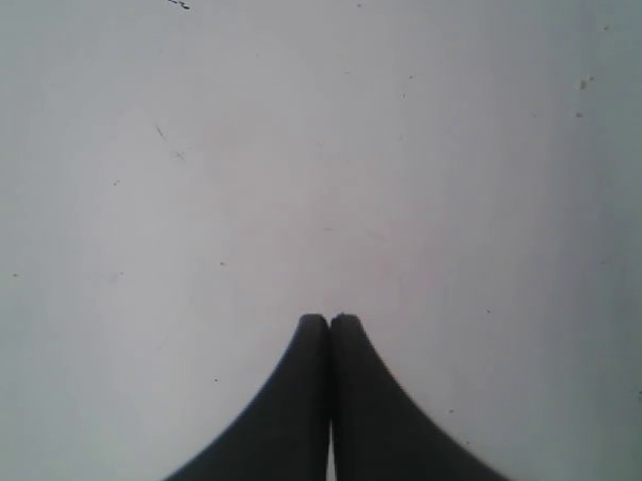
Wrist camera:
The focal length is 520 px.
Prompt: What's the depth of point <383, 67> in this frame?
A: 0.44 meters B: 0.70 meters C: 1.09 meters D: 0.28 meters
Response: D

Prompt: Could you estimate how far point <171, 149> is from the camera?
A: 0.39 meters B: 0.28 meters C: 0.55 meters
Response: B

Prompt: How far is point <433, 418> from me, looking through this camera?
A: 0.28 meters B: 1.11 meters C: 2.18 meters D: 0.56 meters
Response: A

Prompt: the depth at point <439, 27>?
A: 0.28 meters B: 0.14 meters
Response: A

Prompt: depth of point <525, 335>
A: 0.28 meters B: 0.41 meters
Response: A

Prompt: Are the camera and point <218, 213> separated by more than 0.5 meters?
A: No B: Yes
Response: A

